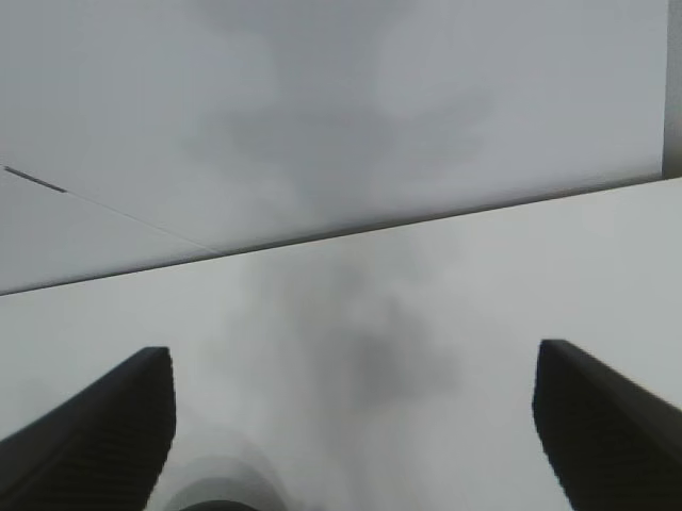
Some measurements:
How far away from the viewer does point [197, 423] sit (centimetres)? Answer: 9.7 cm
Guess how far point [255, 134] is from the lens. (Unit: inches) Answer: 14.3 in
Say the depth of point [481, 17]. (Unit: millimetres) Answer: 292 mm
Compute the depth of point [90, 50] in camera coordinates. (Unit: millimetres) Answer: 297 mm
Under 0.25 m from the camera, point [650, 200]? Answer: no
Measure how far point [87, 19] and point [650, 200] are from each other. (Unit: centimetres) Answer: 38.2 cm
